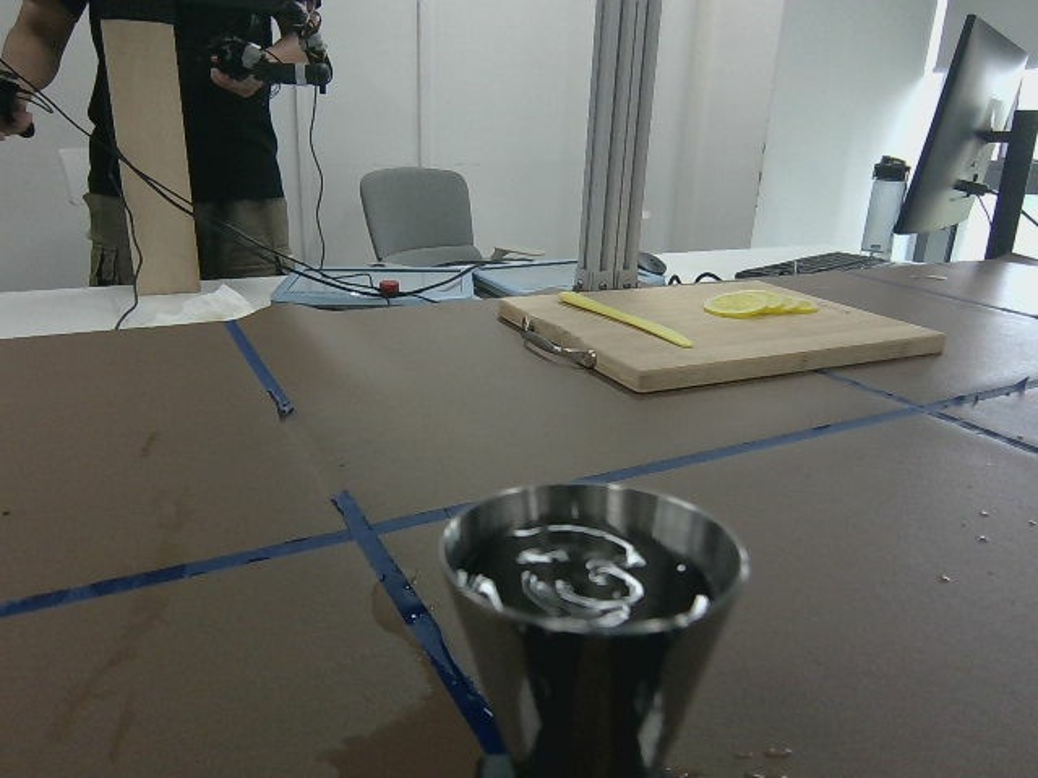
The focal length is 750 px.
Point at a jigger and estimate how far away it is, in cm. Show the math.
Pixel: (586, 688)
Edge pixels: (464, 631), (719, 631)
Size in the image = 719 - 464 = 255 px
Physical size ≈ 5.9 cm
Depth = focal length × physical size / size in the image = 750 × 5.9 / 255 = 17.4 cm
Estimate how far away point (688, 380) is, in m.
0.544
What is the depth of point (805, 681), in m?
0.264
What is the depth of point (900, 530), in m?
0.366
